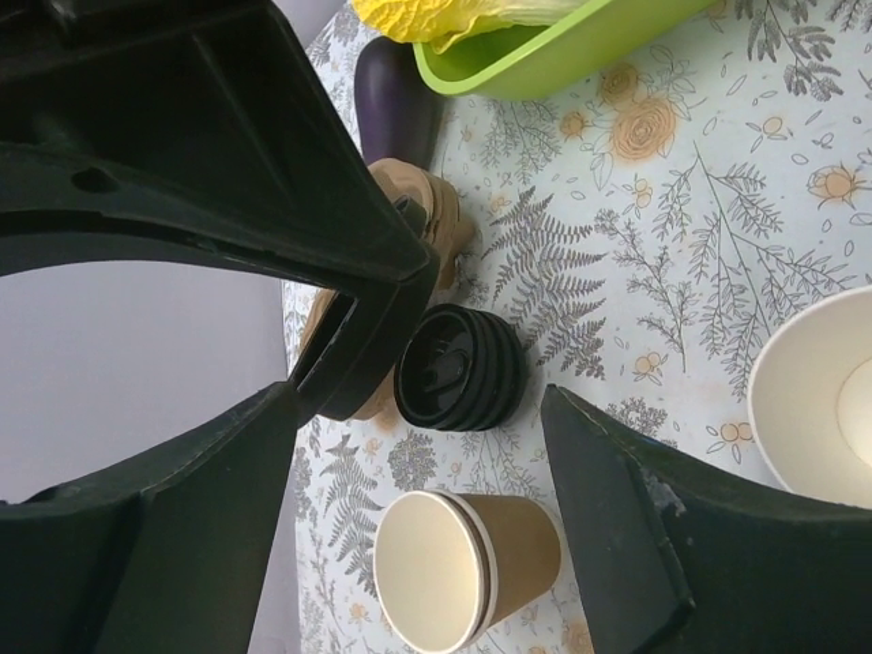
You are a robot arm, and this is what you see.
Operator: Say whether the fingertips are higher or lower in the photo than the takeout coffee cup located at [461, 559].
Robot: Higher.
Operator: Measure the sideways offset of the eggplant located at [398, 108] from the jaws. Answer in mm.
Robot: Left: 24 millimetres.
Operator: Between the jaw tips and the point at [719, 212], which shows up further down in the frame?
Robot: The jaw tips.
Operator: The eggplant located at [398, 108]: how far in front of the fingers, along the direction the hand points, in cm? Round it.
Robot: Approximately 36 centimetres.
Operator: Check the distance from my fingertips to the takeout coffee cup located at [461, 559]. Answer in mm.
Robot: Approximately 173 millimetres.
